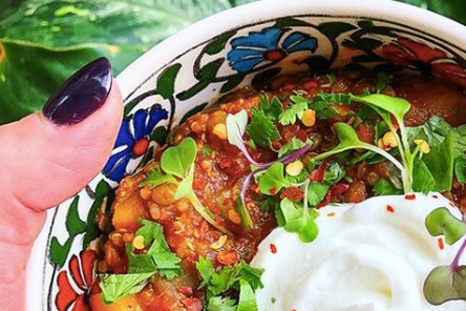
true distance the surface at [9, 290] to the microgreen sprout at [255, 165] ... 7.1 centimeters
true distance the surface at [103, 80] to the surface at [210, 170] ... 4.1 centimeters
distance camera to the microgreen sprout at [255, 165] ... 32.3 centimeters
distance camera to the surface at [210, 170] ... 32.9 centimeters
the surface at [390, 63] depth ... 33.2 centimeters
